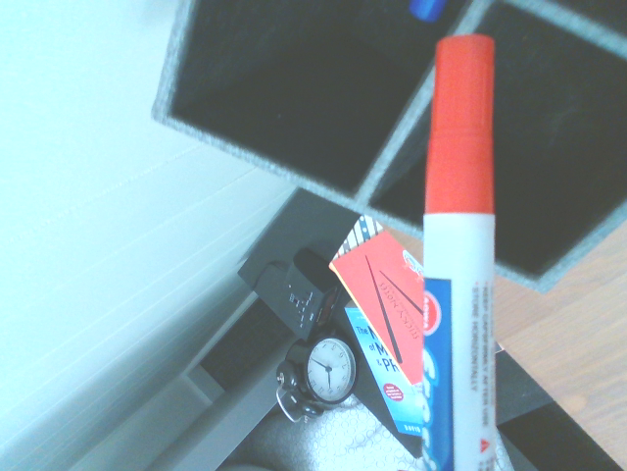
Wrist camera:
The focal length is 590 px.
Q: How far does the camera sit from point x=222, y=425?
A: Close to 81.7 cm.
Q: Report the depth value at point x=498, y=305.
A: 31.3 cm or so.
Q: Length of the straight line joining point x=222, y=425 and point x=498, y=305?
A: ~59.6 cm
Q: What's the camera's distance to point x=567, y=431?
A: Depth: 119.1 cm.
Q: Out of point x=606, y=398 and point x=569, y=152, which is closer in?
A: The nearer one is point x=569, y=152.
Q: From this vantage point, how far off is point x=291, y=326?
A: Roughly 84.6 cm.
